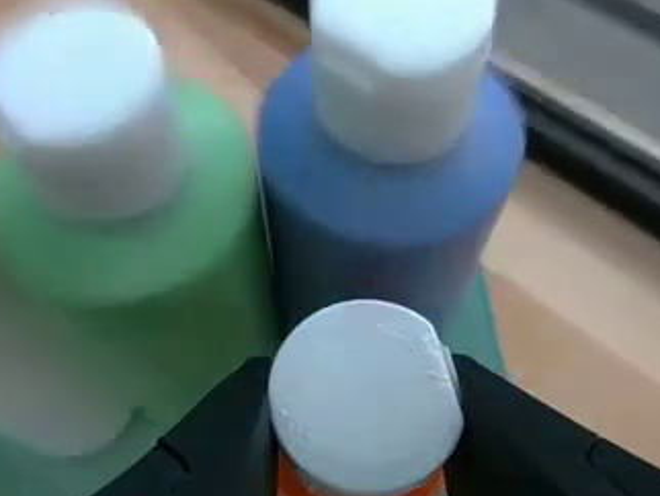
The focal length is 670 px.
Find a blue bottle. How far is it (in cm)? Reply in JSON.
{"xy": [392, 160], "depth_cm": 10.9}
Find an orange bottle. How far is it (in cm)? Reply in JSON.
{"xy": [363, 417], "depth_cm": 8.9}
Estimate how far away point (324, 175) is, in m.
0.115
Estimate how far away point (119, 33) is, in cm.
9.6
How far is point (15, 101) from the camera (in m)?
0.092
